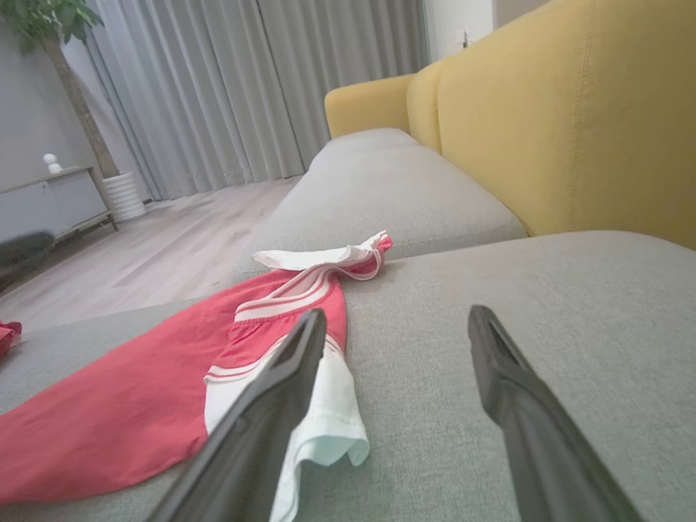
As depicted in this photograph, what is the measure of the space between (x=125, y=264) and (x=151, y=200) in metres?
2.130

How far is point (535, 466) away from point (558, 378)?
192 mm

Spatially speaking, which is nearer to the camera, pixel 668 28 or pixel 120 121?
pixel 668 28

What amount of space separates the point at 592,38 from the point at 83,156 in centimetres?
363.8

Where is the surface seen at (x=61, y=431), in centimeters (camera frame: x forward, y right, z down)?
(23.7, -18.3, 10.9)

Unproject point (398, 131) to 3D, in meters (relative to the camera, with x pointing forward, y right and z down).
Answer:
(2.301, 0.323, -0.816)

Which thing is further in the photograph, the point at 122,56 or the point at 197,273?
the point at 122,56

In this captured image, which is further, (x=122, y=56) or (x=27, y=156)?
(x=122, y=56)

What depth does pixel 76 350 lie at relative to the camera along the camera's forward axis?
398mm

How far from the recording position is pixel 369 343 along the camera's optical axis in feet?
0.943

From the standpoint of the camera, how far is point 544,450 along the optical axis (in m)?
0.059

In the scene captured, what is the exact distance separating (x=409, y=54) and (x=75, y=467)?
12.560 feet

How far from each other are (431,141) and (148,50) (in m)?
3.068

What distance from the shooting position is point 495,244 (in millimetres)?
447

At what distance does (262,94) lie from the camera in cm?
356.0

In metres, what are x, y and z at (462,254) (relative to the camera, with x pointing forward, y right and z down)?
(0.429, 0.142, -0.008)

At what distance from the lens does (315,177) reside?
1200mm

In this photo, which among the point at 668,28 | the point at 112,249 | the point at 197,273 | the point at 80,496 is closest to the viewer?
the point at 80,496

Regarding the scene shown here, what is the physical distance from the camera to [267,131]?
12.118 feet

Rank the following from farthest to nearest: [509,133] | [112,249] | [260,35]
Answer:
1. [260,35]
2. [112,249]
3. [509,133]

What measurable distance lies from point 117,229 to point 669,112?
332.6cm

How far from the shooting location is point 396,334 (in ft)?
0.954

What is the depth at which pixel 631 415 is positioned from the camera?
179mm
